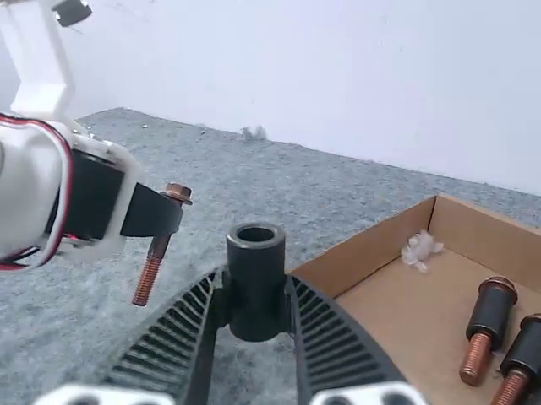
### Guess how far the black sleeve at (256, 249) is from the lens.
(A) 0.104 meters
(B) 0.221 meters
A

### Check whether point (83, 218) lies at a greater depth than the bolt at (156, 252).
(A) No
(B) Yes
A

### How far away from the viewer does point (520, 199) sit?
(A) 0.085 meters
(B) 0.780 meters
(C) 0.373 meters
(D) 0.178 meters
C

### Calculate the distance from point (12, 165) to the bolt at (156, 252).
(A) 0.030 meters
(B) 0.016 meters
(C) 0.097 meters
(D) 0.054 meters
C

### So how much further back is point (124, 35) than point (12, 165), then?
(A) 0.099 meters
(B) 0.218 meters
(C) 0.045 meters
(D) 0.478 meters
D

